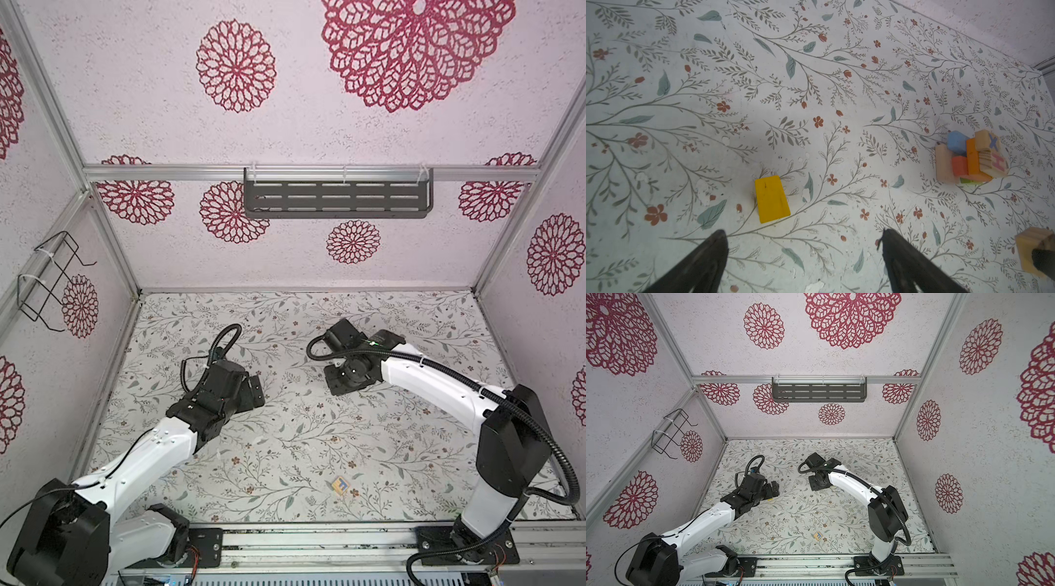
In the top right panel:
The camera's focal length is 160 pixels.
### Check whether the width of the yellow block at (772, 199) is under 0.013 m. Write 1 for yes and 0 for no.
0

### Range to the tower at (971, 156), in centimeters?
About 26.0 cm

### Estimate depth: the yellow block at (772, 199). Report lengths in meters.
About 0.173 m

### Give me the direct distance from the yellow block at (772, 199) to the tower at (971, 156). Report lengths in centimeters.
About 31.2 cm

